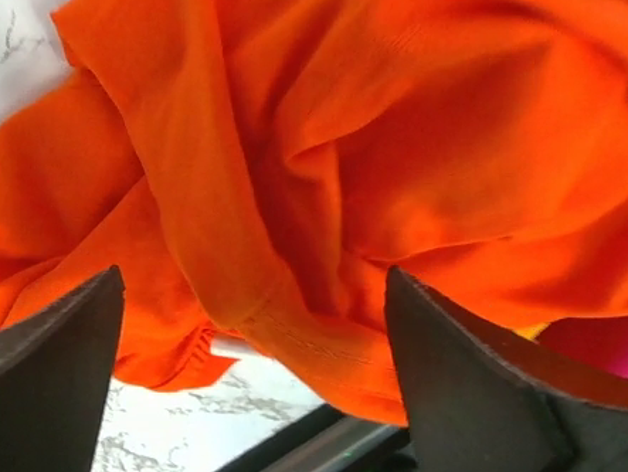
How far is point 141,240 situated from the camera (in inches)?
6.46

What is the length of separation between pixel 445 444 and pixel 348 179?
75 millimetres

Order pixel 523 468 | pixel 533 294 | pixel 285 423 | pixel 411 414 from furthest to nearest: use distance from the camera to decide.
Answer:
pixel 285 423 > pixel 533 294 > pixel 411 414 > pixel 523 468

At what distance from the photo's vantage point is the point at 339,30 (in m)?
0.142

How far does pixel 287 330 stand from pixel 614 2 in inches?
4.42

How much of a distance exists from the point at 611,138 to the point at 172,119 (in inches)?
4.79

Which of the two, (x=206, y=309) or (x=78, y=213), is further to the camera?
(x=78, y=213)

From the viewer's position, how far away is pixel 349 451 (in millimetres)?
311

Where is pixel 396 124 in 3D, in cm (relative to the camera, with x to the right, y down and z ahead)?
(2.2, -3.0, 15.0)

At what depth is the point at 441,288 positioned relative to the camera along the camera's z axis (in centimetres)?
19.6

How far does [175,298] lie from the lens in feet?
0.578

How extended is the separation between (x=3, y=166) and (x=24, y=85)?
0.103ft

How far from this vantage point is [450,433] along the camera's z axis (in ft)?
0.348

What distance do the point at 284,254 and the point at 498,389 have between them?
7.5cm

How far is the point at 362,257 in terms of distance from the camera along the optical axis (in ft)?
0.543

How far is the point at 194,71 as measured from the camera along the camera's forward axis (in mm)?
142

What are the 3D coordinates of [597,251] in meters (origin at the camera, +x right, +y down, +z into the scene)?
(0.094, 0.005, 0.193)

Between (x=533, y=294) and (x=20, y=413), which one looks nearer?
(x=20, y=413)

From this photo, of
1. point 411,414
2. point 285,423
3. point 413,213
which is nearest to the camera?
point 411,414

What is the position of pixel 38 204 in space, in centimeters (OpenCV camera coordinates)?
(-8.5, -1.0, 16.3)

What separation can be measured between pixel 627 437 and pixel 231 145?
0.347 ft

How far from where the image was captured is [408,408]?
0.438 ft

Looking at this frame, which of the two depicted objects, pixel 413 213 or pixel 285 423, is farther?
pixel 285 423
